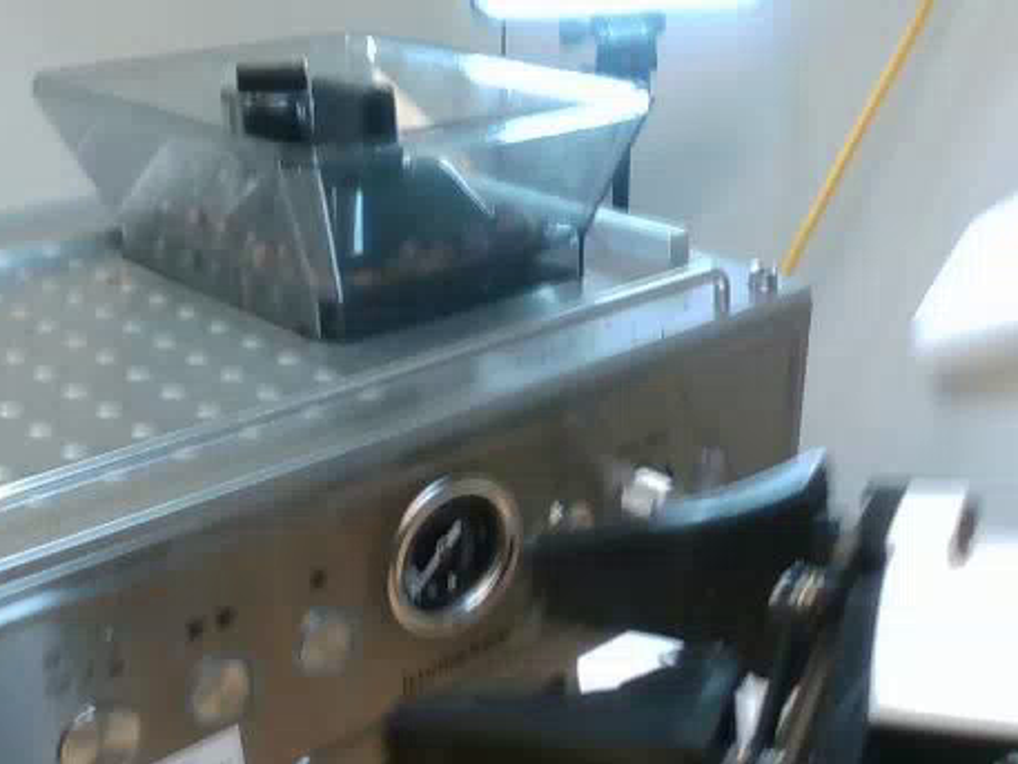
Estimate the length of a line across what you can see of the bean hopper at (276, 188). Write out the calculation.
Physical size ≈ 16.5 cm
Endpoints: (94, 188), (609, 188)
Size in pixels = 609 - 94 = 515 px
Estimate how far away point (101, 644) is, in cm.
29.3
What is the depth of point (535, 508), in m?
0.38
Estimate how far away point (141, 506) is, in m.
0.29
